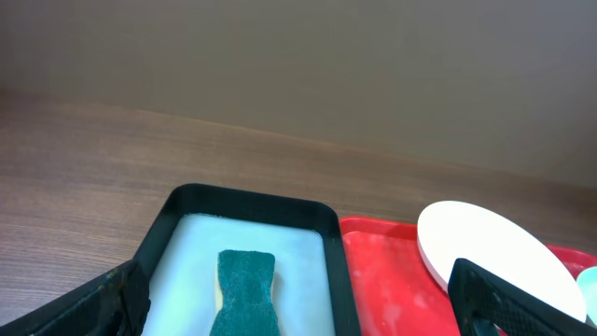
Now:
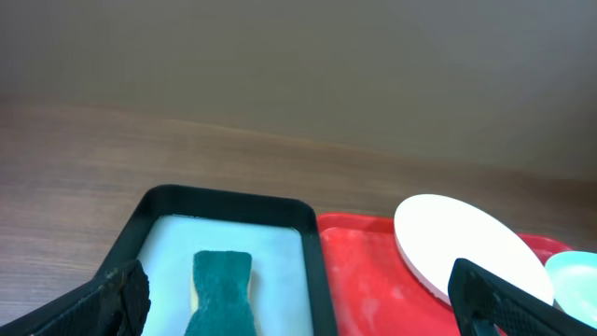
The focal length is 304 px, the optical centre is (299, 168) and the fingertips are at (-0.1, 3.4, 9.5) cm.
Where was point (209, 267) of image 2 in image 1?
[233, 266]
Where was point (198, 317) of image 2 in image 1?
[223, 315]
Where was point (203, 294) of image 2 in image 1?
[228, 293]
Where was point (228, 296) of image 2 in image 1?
[252, 296]
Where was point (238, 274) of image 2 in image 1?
[261, 275]
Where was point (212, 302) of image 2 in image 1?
[236, 301]
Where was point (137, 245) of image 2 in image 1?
[164, 242]
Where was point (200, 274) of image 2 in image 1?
[224, 273]
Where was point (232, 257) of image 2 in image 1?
[256, 257]
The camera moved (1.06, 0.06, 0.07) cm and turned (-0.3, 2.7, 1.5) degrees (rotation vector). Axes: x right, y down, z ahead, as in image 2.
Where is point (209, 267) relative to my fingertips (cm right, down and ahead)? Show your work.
Same point in image 1: (233, 266)
Lens distortion: small
With the camera's turn undone = (233, 266) rotated by (0.3, -2.7, -1.5) degrees = (221, 267)
Shift in x = 221 − 209 = 12 px
Pixels from centre = 221 − 299 = -78 px
Depth = (focal length × move right − pixels from centre × move ahead) ÷ shift = (304 × 1.06 − (-78) × 0.07) ÷ 12 = (322.24 − (-5.46)) ÷ 12 = 327.7 ÷ 12 = 27.3 cm
Right of the camera = (x − centre x) × depth ÷ focal length = (209 − 299) × 27.3 ÷ 304 = -8.1 cm
Down from the camera = (y − centre y) × depth ÷ focal length = (267 − 168) × 27.3 ÷ 304 = 8.9 cm
From the fingertips = (right, down, depth) − fingertips = (-8.1, 8.9, 27.3) − (-0.1, 3.4, 9.5) = (-8.0, 5.5, 17.8) cm
Would closing now pinch that exact spot? no
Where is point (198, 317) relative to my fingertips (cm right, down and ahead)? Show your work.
Same point in image 1: (223, 315)
Lens distortion: small
With the camera's turn undone = (223, 315) rotated by (0.3, -2.7, -1.5) degrees = (212, 317)
Shift in x = 212 − 198 = 14 px
Pixels from centre = 212 − 299 = -87 px
Depth = (focal length × move right − pixels from centre × move ahead) ÷ shift = (304 × 1.06 − (-87) × 0.07) ÷ 14 = (322.24 − (-6.09)) ÷ 14 = 328.33 ÷ 14 = 23.5 cm
Right of the camera ≈ -7.9 cm
Down from the camera ≈ 11.6 cm
From the fingertips = (right, down, depth) − fingertips = (-7.9, 11.6, 23.5) − (-0.1, 3.4, 9.5) = (-7.8, 8.2, 14.0) cm
Would closing now pinch that exact spot? no
